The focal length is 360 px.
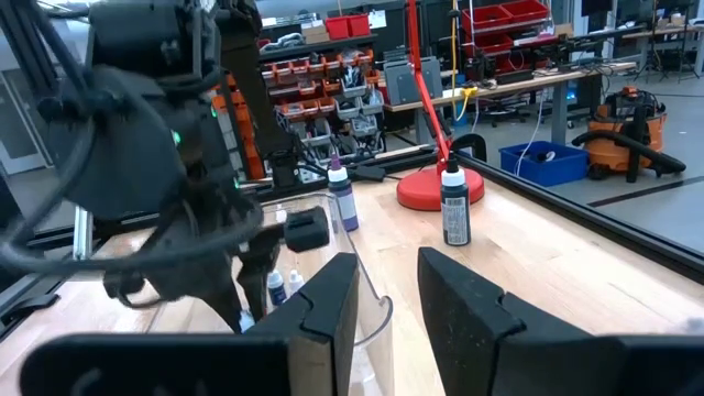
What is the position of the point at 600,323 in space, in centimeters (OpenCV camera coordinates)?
(20.9, 10.6, 30.0)

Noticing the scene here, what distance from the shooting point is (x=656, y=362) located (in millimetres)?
35

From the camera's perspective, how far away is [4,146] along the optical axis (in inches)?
147.93

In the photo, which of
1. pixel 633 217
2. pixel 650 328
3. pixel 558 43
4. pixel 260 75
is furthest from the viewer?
pixel 558 43

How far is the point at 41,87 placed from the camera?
1.983 ft

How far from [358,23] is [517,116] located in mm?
2083

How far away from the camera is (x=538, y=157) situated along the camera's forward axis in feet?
7.26

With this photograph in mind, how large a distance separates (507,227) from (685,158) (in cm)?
251.4

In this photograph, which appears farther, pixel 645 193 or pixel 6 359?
pixel 645 193

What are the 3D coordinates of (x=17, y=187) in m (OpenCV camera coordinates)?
(-3.417, -0.116, 3.567)

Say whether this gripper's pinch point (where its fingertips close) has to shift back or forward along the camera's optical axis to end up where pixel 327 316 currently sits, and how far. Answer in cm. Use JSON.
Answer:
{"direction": "back", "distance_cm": 4.5}

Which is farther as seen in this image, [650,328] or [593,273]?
[593,273]

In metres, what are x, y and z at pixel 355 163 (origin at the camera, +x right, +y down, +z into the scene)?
(0.004, -0.084, 0.844)

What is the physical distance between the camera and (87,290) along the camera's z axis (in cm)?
51.8

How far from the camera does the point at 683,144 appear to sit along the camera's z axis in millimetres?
2390

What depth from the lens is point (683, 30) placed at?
350.7 cm

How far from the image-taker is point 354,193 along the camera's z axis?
2.330 ft

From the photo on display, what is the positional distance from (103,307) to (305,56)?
1.95 meters

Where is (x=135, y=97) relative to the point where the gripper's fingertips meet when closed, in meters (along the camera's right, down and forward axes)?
(-0.129, -0.074, 0.082)

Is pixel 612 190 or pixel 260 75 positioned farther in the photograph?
pixel 612 190

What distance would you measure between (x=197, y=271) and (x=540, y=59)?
3.92m

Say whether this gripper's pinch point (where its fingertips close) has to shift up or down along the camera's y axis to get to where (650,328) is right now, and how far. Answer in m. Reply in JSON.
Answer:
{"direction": "down", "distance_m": 0.086}

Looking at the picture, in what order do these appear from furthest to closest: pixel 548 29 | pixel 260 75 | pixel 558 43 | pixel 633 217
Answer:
pixel 548 29
pixel 558 43
pixel 633 217
pixel 260 75

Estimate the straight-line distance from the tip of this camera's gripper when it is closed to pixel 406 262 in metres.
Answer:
0.34

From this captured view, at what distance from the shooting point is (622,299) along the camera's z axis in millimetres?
321

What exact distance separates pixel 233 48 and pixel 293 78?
1.75 metres

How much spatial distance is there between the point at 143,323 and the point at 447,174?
410 millimetres
